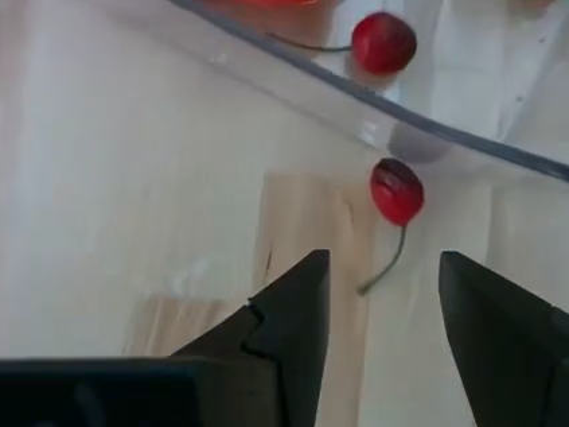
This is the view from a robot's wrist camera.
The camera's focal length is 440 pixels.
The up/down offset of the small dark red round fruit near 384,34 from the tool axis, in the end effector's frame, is 6 cm up.
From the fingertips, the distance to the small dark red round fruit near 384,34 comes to 9 cm.
